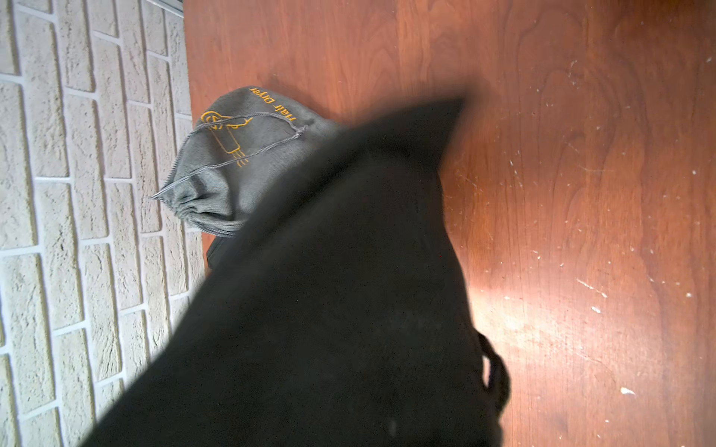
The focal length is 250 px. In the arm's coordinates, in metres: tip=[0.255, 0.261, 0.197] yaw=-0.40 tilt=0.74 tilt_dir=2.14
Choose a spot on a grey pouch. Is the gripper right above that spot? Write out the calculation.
Grey pouch: pixel (240, 163)
Going straight down, the gripper lands at: (463, 264)
Offset right in the picture ~ -0.236 m
Offset up in the picture ~ 0.098 m
Picture right, in the arm's axes = (cos(yaw), sin(yaw)) = (cos(-0.40), sin(-0.40)) = (0.921, -0.389)
Picture up, in the arm's axes = (-sin(yaw), cos(yaw)) = (0.389, 0.921)
Move = offset right * picture right + offset up * picture up = -0.236 * (0.921, -0.389) + 0.098 * (0.389, 0.921) = (-0.179, 0.182) m
Target = tip + move = (0.255, 0.261) + (-0.179, 0.182) = (0.076, 0.443) m
Distance to move = sqrt((-0.179)**2 + 0.182**2) = 0.255 m
Lined up (within 0.02 m)? 0.255 >= 0.02, so no
